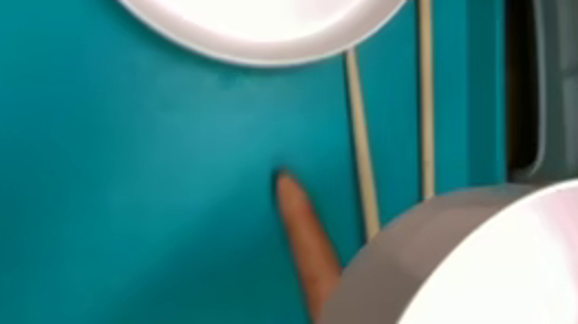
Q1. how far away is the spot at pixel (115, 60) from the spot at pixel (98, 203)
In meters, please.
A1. roughly 0.068 m

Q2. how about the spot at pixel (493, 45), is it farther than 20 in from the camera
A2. no

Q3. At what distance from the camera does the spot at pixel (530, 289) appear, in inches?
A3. roughly 7.9 in

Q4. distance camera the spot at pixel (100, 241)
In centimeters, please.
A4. roughly 35.4 cm

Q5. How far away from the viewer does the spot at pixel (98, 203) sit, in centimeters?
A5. roughly 35.4 cm

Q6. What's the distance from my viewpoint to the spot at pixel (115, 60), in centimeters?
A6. roughly 35.5 cm

